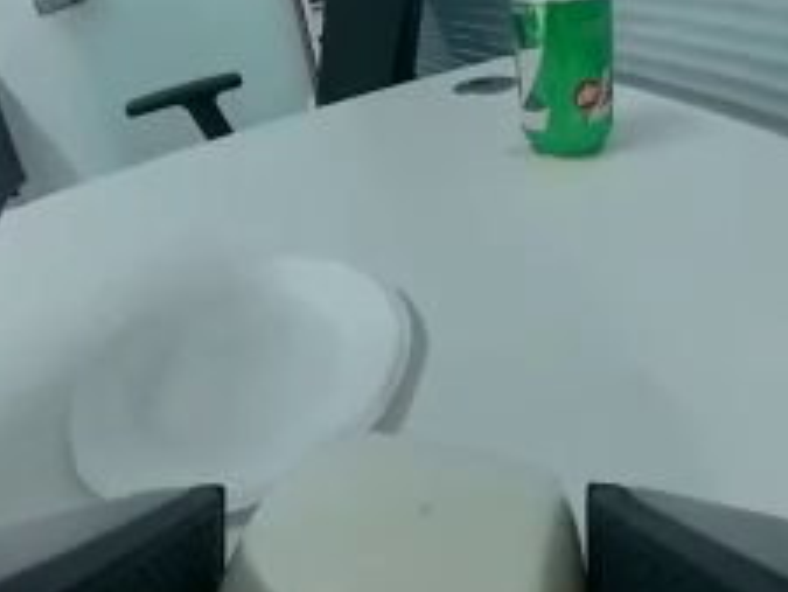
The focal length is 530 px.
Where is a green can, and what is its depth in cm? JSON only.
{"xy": [565, 19], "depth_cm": 30.4}
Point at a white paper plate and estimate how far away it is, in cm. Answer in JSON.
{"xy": [246, 366], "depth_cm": 22.7}
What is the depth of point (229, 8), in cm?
182.2
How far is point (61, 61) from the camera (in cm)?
164.3
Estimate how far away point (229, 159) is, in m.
0.48
